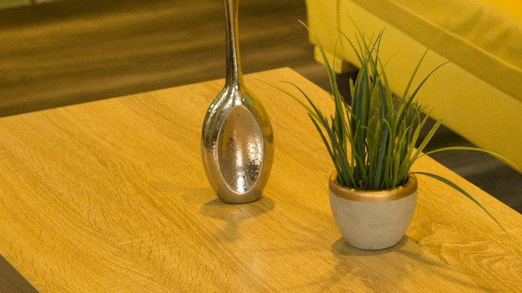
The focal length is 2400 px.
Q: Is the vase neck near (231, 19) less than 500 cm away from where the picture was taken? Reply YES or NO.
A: YES
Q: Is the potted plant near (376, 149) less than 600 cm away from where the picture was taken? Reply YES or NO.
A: YES
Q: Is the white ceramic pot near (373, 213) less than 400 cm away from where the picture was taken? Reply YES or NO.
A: YES
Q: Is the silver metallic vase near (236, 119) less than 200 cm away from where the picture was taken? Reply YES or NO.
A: NO
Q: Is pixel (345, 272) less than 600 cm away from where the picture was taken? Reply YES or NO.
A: YES
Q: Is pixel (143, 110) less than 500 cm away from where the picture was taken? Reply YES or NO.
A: YES
